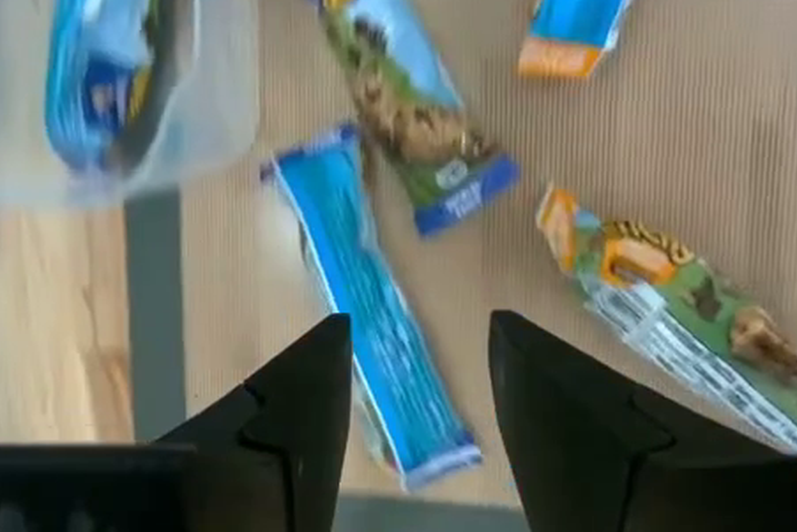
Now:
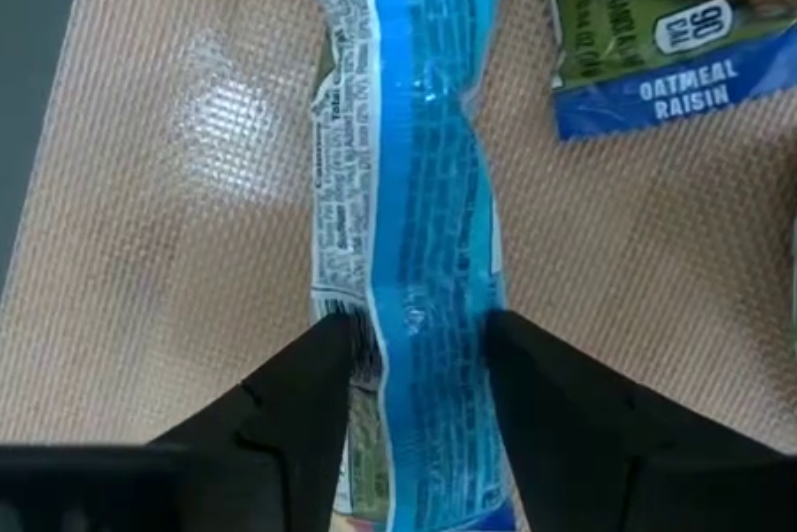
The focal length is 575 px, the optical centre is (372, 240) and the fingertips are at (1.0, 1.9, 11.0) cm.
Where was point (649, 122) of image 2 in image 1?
[457, 220]
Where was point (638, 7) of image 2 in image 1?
[426, 175]
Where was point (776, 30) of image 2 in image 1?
[486, 165]
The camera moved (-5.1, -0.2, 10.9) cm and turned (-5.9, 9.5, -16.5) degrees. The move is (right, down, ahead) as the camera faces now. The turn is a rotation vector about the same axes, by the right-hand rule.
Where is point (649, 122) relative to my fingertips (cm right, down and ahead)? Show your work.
Same point in image 1: (457, 220)
Lens distortion: small
Corrected for the turn = (457, 220) rotated by (5.9, -9.5, 16.5) degrees = (373, 173)
Disparity in x = 373 - 649 = -276 px
Pixels from centre = 373 - 372 = 1 px
Depth = (focal length * move right - pixels from centre * move ahead) / disparity = (575 * (-5.1) - 1 * 10.9) / (-276) = (-2932.5 - 10.9) / (-276) = -2943.4 / (-276) = 10.7 cm
Right of the camera = (x - centre x) * depth / focal length = (649 - 372) * 10.7 / 575 = 5.2 cm
Down from the camera = (y - centre y) * depth / focal length = (122 - 240) * 10.7 / 575 = -2.2 cm
Offset = (right, down, depth) - fingertips = (5.2, -2.2, 10.7) - (1.0, 1.9, 11.0) = (4.2, -4.1, -0.3) cm
Between the fingers? no
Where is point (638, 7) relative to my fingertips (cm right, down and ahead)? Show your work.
Same point in image 1: (426, 175)
Lens distortion: small
Corrected for the turn = (426, 175) rotated by (5.9, -9.5, 16.5) degrees = (357, 120)
Disparity in x = 357 - 638 = -281 px
Pixels from centre = 357 - 372 = -15 px
Depth = (focal length * move right - pixels from centre * move ahead) / disparity = (575 * (-5.1) - (-15) * 10.9) / (-281) = (-2932.5 - (-163.5)) / (-281) = -2769 / (-281) = 9.9 cm
Right of the camera = (x - centre x) * depth / focal length = (638 - 372) * 9.9 / 575 = 4.6 cm
Down from the camera = (y - centre y) * depth / focal length = (7 - 240) * 9.9 / 575 = -4.0 cm
Offset = (right, down, depth) - fingertips = (4.6, -4.0, 9.9) - (1.0, 1.9, 11.0) = (3.6, -5.9, -1.1) cm
Between the fingers? no
